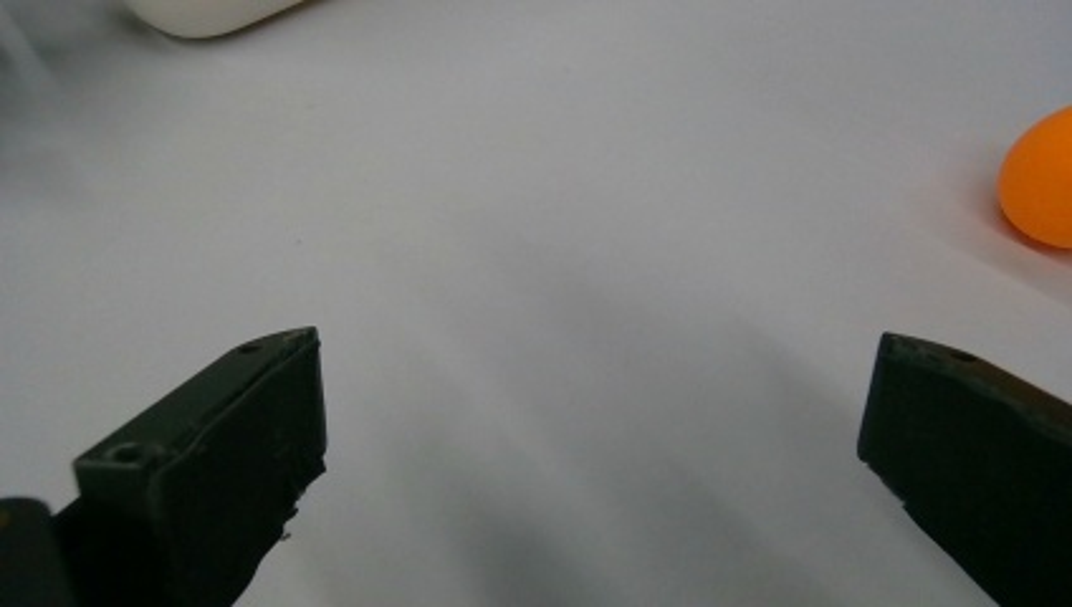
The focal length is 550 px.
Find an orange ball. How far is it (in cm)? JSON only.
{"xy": [1037, 170], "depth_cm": 14.8}
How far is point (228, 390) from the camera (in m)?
0.059
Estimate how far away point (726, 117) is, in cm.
20.0
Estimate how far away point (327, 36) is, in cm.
25.2
